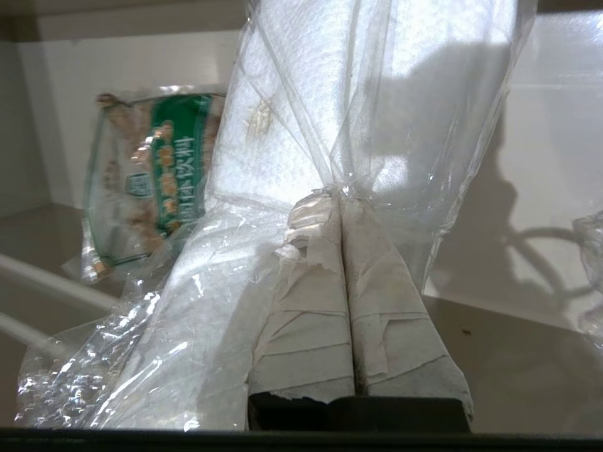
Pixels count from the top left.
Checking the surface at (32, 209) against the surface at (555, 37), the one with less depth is the surface at (555, 37).
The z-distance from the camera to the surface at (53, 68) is 0.528 m.
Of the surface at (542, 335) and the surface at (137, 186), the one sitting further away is the surface at (137, 186).
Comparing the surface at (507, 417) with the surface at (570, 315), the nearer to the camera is the surface at (507, 417).
